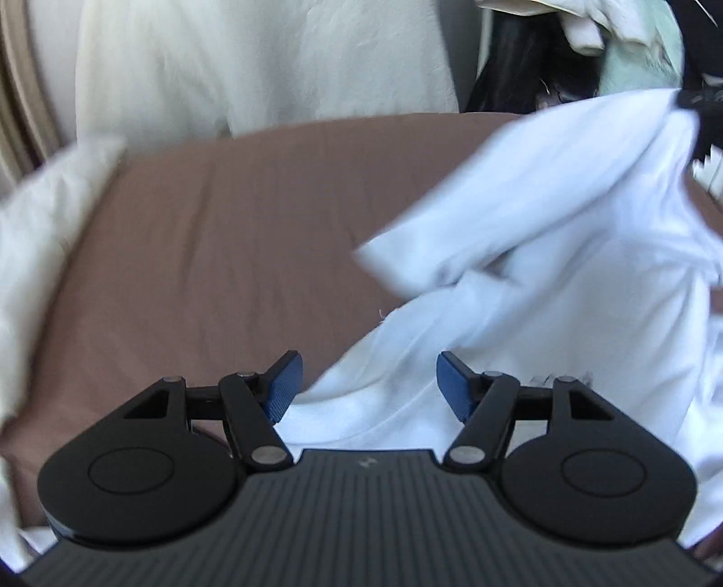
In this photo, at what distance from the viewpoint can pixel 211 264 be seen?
273mm

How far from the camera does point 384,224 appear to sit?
0.30 meters

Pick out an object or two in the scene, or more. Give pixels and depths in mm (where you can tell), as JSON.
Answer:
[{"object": "brown bed", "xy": [217, 235], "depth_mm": 297}, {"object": "white shirt", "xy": [564, 252]}]

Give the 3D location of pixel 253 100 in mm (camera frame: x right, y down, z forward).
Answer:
(-196, -319, 507)

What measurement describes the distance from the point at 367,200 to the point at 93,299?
293 millimetres

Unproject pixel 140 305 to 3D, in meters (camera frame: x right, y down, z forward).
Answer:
(-0.194, 0.020, 0.245)

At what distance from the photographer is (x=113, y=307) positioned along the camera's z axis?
0.24 metres

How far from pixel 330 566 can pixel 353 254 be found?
0.25 m

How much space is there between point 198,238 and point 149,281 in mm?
64

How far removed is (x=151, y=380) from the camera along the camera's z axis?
0.20 m

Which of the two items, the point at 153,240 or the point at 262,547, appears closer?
the point at 262,547

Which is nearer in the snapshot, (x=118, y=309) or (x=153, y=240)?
(x=118, y=309)

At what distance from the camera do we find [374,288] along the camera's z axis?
256mm

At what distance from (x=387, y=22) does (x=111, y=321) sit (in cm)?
63.6

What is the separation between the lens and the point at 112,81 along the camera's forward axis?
44.1 cm

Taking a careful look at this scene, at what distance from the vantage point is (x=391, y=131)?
0.42 m

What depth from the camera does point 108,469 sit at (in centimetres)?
4.4

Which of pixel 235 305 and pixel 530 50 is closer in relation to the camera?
pixel 235 305
